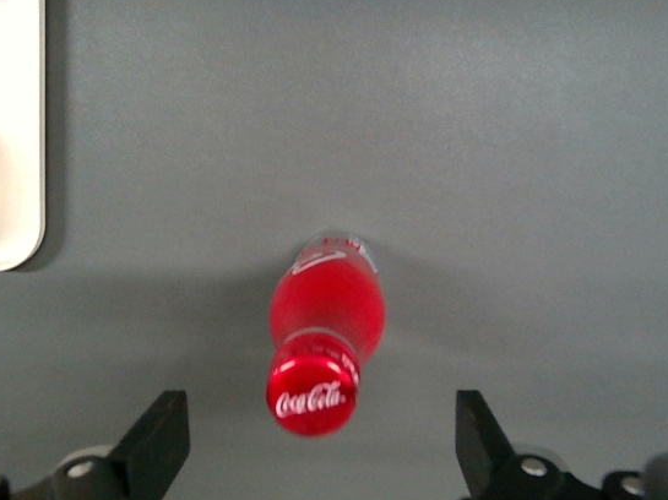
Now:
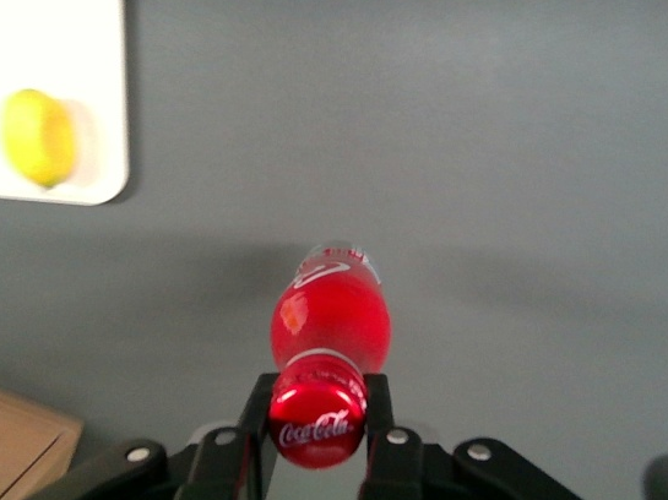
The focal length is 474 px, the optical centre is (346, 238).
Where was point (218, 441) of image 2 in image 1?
on the gripper
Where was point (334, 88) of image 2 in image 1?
[337, 112]
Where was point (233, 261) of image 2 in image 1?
[191, 353]
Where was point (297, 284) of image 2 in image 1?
moved
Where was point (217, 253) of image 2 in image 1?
[169, 341]
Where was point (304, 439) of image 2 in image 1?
moved
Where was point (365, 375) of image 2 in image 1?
on the gripper
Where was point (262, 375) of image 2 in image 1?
on the gripper
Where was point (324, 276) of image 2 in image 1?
moved
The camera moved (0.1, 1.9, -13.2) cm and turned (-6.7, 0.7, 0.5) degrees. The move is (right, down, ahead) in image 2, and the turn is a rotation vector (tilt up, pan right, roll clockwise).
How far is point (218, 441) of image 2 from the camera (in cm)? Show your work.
In image 1: it moves with the camera, so can't triangulate
Depth by eye ≈ 10.8 cm
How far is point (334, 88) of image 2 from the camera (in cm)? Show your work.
In image 1: (337, 112)
Lens distortion: small
With the camera's turn undone = (337, 112) rotated by (6.7, -0.7, -0.5) degrees = (329, 51)
Disparity in y = 51 - 88 = -37 px
Pixels from centre = 51 - 238 = -187 px
Depth = (focal length × move down - pixels from centre × move ahead) / disparity = (474 × 1.9 - (-187) × (-13.2)) / (-37) = (900.6 - 2468.4) / (-37) = -1567.8 / (-37) = 42.4 cm
